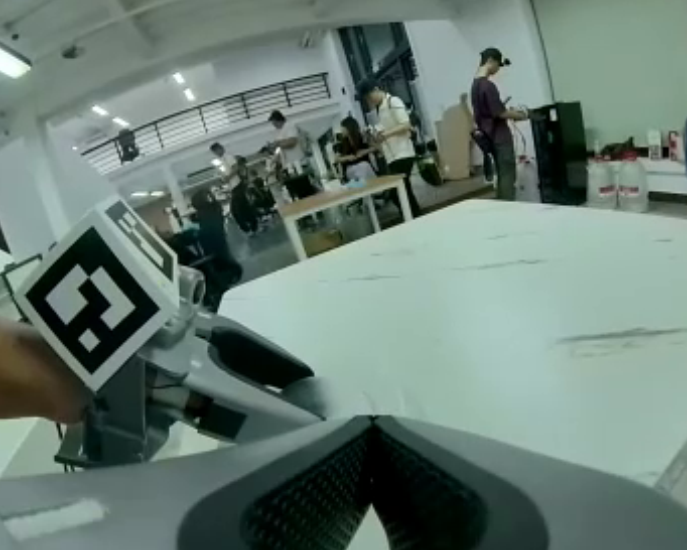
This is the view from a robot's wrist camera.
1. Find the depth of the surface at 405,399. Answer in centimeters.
roughly 22.2 centimeters
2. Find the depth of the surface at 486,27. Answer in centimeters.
roughly 304.6 centimeters
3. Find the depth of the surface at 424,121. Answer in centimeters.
roughly 506.9 centimeters
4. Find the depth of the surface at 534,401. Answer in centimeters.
roughly 17.4 centimeters
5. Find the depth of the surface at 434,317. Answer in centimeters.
roughly 32.0 centimeters
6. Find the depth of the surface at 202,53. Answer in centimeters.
roughly 287.7 centimeters
